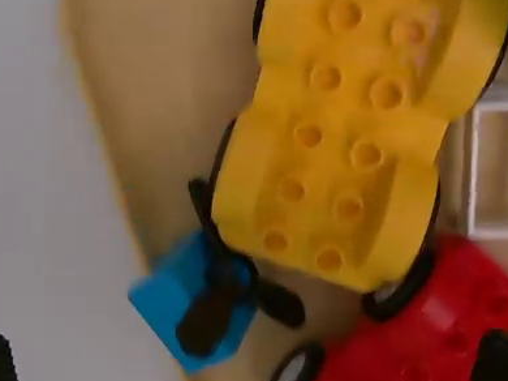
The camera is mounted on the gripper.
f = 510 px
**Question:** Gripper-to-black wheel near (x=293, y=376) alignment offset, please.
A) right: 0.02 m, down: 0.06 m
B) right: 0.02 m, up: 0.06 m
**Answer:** A

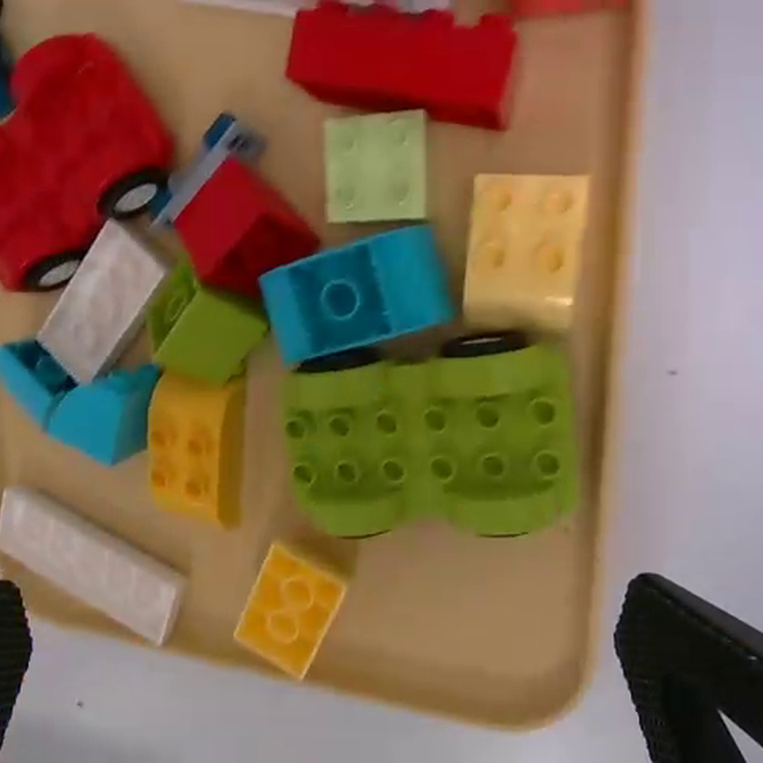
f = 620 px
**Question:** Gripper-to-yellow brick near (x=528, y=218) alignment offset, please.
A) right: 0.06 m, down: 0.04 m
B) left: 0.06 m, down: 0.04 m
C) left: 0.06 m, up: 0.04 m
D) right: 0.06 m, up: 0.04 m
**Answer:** D

